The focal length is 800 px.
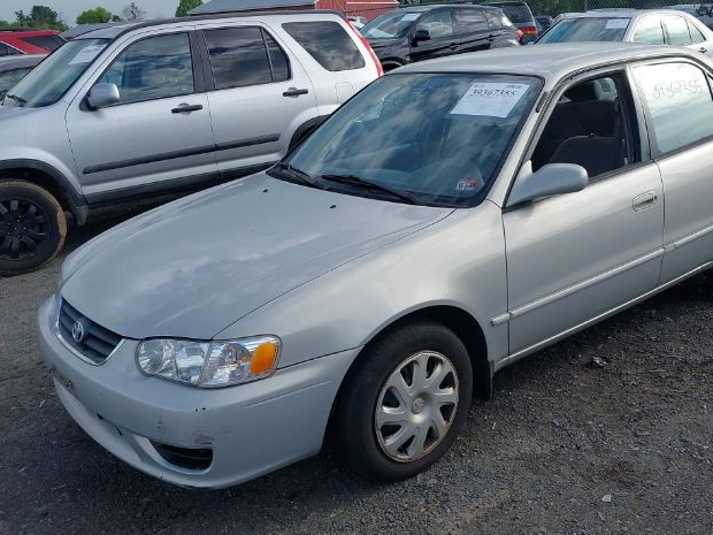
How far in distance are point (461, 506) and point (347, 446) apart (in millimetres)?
509

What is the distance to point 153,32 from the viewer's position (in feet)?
22.1

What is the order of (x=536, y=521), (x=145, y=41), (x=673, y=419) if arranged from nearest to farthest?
(x=536, y=521) < (x=673, y=419) < (x=145, y=41)

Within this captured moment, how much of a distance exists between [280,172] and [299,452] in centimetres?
180

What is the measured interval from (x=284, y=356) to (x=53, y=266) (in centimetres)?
441

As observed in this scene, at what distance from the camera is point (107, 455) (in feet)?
12.1

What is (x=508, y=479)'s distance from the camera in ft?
10.8

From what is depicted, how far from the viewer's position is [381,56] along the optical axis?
13.5 m

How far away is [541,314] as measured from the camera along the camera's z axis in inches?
142

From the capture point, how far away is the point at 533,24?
1906 centimetres

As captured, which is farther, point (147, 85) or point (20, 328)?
point (147, 85)

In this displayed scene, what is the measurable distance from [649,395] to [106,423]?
2.48 m

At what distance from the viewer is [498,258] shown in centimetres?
336

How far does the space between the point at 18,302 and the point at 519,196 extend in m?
4.01

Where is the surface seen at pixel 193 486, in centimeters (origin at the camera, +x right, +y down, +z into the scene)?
(-58, 78, 291)

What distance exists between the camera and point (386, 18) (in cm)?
1469

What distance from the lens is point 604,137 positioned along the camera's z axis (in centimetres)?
409

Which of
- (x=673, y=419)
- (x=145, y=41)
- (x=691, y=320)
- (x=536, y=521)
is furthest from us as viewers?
(x=145, y=41)

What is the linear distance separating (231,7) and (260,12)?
5263cm

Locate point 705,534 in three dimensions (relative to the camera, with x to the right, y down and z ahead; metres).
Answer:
(1.25, 0.96, 2.83)

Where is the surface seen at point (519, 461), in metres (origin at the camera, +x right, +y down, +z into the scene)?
(0.69, 0.82, 3.39)

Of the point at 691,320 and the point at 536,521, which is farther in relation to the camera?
the point at 691,320

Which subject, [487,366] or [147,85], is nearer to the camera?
[487,366]
